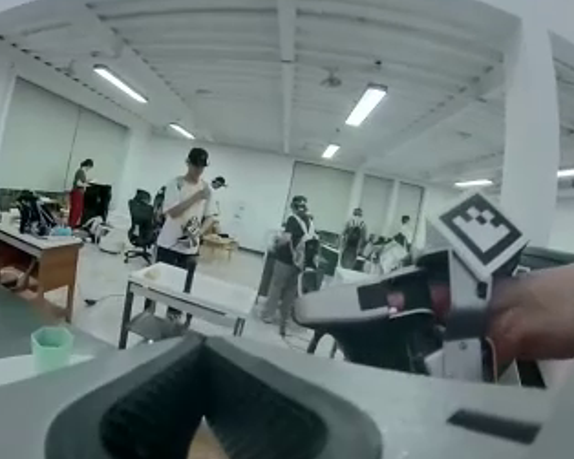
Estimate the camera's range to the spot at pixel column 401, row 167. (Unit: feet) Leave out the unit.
17.2
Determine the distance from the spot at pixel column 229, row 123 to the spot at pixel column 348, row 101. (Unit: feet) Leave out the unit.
7.1
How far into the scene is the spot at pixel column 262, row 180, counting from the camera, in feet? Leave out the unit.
16.4
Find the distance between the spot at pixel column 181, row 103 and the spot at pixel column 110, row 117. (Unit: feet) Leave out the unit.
4.9
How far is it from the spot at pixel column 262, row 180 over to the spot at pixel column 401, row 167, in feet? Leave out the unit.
8.6
